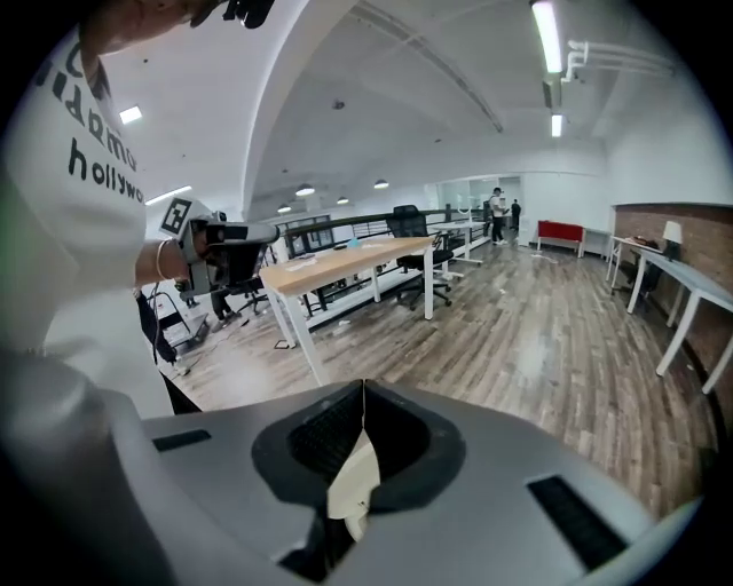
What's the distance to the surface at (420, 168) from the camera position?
424.7 cm

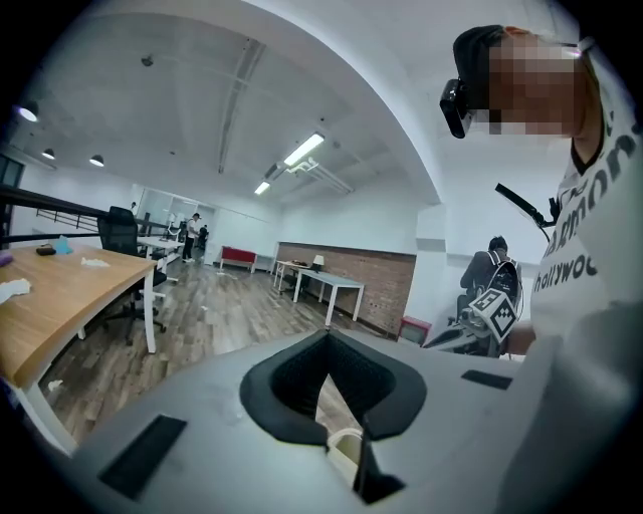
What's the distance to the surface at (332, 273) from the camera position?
363.5 cm

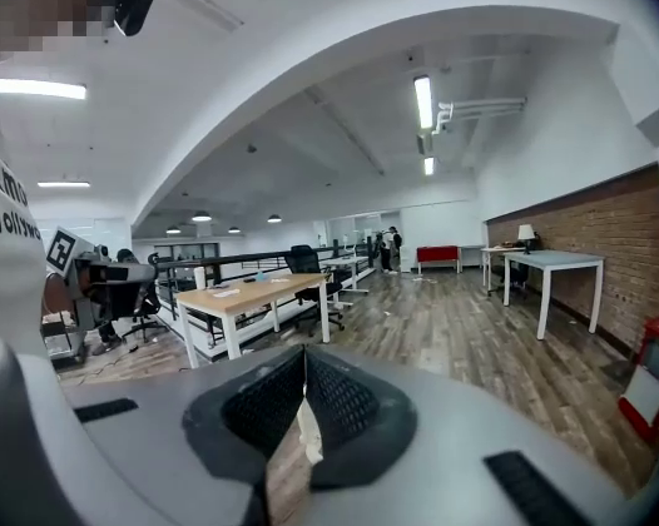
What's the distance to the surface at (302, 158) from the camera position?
437.9 cm

